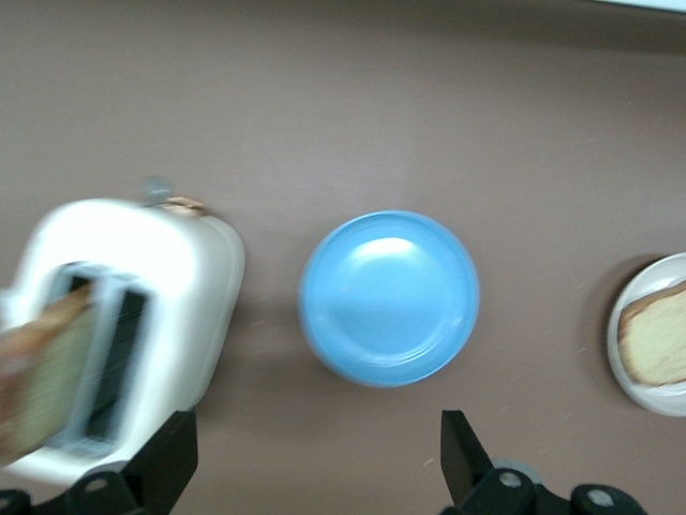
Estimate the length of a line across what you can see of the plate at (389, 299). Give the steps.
Actual size ≈ 20.0 cm
Opposite edges: (389, 211), (389, 386)
Size in the image = 386 − 211 = 175 px
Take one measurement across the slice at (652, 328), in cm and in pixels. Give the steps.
Actual size ≈ 11.3 cm
Opposite edges: (652, 294), (652, 385)
Size in the image = 385 − 294 = 91 px
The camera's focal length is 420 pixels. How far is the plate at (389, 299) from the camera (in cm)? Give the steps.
Depth = focal length × actual size / size in the image = 420 × 20.0 / 175 = 48.0 cm
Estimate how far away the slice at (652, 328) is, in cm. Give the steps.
Depth = focal length × actual size / size in the image = 420 × 11.3 / 91 = 52.2 cm
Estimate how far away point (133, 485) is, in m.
0.11
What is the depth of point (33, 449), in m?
0.29
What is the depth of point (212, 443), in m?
0.49
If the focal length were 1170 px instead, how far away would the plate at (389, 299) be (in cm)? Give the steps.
Depth = focal length × actual size / size in the image = 1170 × 20.0 / 175 = 133.7 cm
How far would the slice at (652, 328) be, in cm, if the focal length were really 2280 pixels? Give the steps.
Depth = focal length × actual size / size in the image = 2280 × 11.3 / 91 = 283.1 cm
